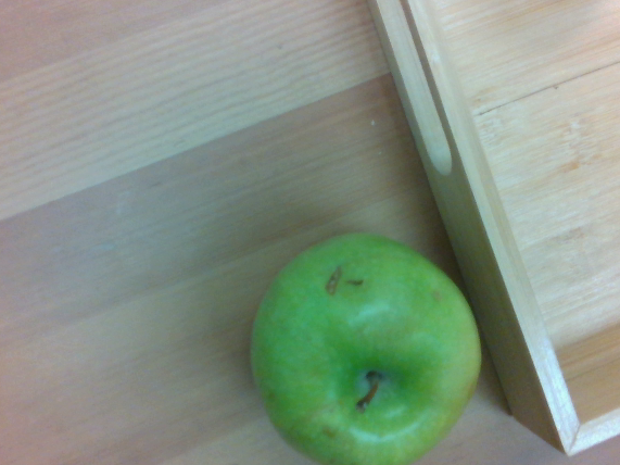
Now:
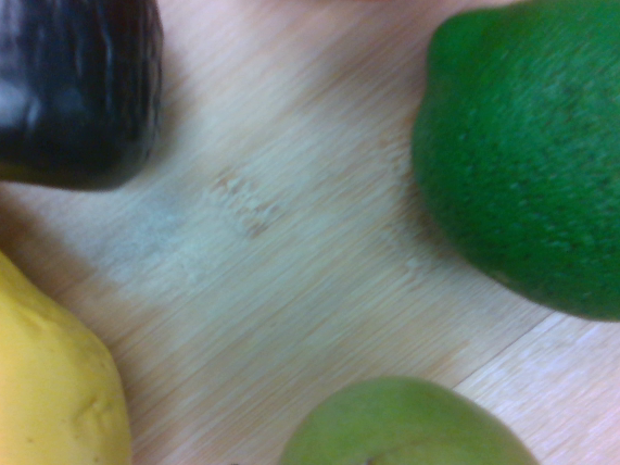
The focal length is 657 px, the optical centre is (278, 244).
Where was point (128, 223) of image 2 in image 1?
out of view
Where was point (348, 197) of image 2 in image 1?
out of view
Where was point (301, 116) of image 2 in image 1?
out of view
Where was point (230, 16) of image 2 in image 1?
out of view
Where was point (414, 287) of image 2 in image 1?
out of view
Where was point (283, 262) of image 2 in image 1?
out of view
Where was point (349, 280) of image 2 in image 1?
out of view
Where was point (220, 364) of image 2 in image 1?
out of view
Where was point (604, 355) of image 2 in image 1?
out of view
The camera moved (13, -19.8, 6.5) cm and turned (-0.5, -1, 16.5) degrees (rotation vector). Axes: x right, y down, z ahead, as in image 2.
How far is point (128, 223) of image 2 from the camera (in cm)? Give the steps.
Match in image 1: out of view, so can't triangulate
Estimated depth ≈ 17.8 cm
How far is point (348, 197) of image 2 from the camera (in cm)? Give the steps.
Match in image 1: out of view, so can't triangulate
Estimated depth ≈ 18.2 cm
